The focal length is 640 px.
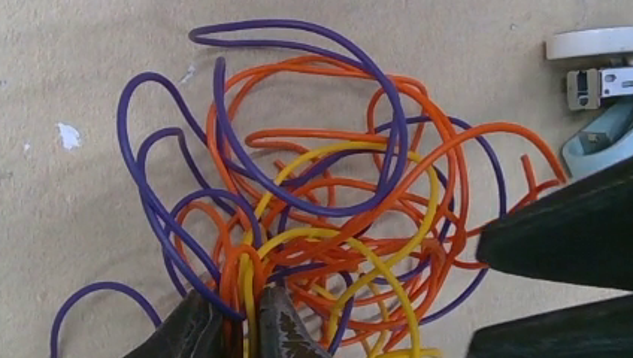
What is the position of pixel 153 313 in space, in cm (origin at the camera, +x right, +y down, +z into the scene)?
(-4.7, 3.8, 17.8)

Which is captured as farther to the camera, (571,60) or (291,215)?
(571,60)

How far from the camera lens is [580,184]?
5.23 inches

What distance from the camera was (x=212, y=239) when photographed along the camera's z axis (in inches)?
7.34

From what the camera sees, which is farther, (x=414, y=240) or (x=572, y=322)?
(x=414, y=240)

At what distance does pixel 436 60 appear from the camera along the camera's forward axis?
0.22m

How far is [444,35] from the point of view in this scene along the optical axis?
0.22m

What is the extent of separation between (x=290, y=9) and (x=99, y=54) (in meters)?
0.06

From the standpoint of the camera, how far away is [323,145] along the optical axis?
0.20m

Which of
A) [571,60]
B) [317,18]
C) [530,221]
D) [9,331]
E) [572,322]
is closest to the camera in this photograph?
[572,322]

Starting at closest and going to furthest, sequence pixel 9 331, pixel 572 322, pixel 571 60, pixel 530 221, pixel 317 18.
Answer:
pixel 572 322
pixel 530 221
pixel 9 331
pixel 317 18
pixel 571 60

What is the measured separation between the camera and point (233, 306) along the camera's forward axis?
0.435 feet

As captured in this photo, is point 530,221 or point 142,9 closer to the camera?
point 530,221

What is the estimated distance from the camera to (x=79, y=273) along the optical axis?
170 mm

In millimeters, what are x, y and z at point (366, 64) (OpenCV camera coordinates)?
(14, -34, 192)

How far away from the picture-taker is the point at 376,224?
0.678 feet

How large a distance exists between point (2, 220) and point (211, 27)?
0.08 m

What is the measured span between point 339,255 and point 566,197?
0.200ft

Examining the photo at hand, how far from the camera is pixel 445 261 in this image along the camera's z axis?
0.648 feet

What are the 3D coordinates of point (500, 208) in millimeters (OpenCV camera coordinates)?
(64, 10, 228)

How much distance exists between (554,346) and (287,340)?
4.8 cm

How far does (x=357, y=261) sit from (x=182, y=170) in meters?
0.06
